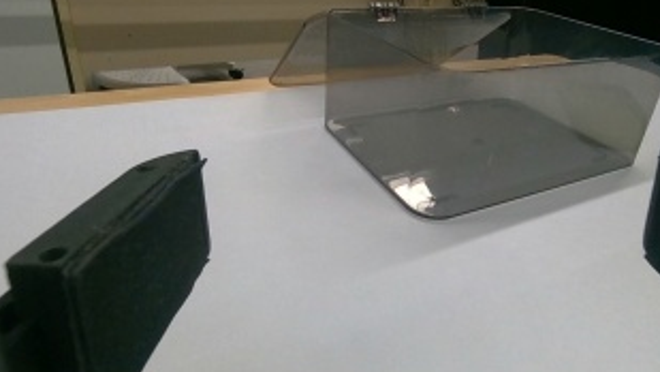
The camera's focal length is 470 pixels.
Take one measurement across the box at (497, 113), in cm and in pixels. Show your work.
Actual span ≈ 25.9 cm
Opposite edges: (325, 110), (651, 116)
Span in pixels = sqrt((651 - 325)^2 + (116 - 110)^2) = 326 px
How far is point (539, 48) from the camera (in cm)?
46.0
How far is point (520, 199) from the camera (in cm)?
32.2
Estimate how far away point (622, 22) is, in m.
1.295
